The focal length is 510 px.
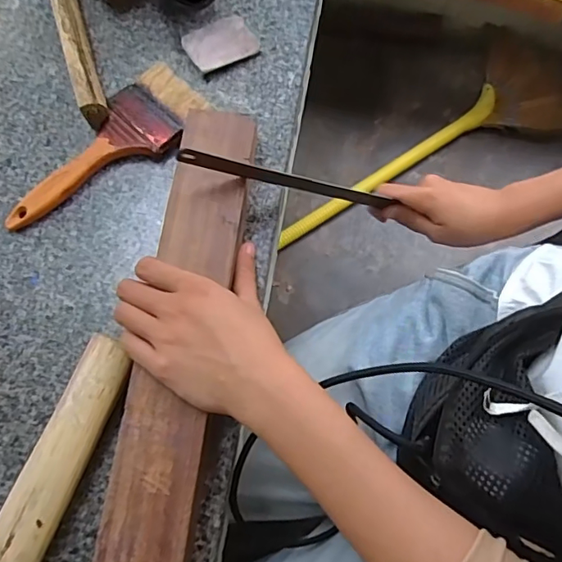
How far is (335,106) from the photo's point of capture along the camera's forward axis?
1.139 meters

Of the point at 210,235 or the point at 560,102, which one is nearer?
the point at 210,235

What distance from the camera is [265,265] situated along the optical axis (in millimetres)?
409

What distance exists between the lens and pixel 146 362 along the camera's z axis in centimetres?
33.7

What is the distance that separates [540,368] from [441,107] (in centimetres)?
95.4

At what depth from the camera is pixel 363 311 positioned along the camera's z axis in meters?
0.469

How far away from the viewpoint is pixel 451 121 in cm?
114.8

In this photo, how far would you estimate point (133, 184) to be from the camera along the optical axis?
1.406 ft

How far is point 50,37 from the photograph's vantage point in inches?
18.56

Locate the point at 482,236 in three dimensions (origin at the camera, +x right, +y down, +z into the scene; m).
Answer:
(0.177, -0.039, 0.448)

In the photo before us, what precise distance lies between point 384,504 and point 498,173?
99.1 centimetres

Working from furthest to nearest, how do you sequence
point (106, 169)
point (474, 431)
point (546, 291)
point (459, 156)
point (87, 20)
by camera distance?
point (459, 156) → point (87, 20) → point (106, 169) → point (546, 291) → point (474, 431)

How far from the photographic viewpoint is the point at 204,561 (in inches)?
13.56

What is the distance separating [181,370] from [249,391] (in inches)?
1.83

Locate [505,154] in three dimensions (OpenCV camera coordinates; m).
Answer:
(0.492, -0.278, 1.115)

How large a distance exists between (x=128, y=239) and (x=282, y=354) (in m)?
0.170

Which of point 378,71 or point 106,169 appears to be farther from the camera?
point 378,71

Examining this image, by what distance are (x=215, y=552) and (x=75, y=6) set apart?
18.01 inches

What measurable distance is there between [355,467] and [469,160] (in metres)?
0.973

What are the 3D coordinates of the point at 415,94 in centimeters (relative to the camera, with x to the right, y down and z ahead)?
(30.4, -42.1, 114.9)

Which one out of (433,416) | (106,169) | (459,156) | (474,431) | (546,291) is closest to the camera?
(474,431)

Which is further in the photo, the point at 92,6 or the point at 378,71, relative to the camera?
the point at 378,71

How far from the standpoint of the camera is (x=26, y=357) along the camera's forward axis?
15.20 inches
